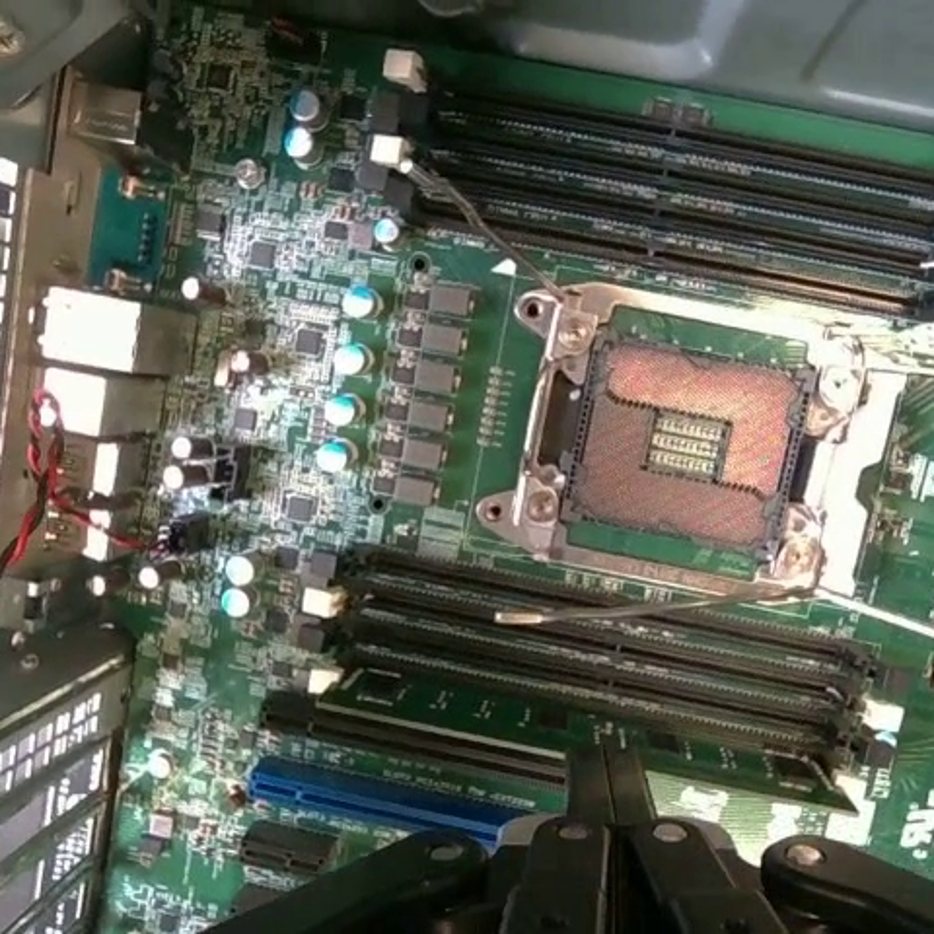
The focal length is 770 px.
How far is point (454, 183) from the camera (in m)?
0.20
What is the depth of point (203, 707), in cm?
22.3
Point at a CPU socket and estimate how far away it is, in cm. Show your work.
Pixel: (666, 448)
Opposite edges: (532, 412), (859, 475)
Span in the image = √((859 − 532)² + (475 − 412)²) = 333 px
Physical span ≈ 8.7 cm
Distance = focal length × physical span ÷ span in the image = 770 × 8.7 ÷ 333 = 20.1 cm
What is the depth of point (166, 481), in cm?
20.5
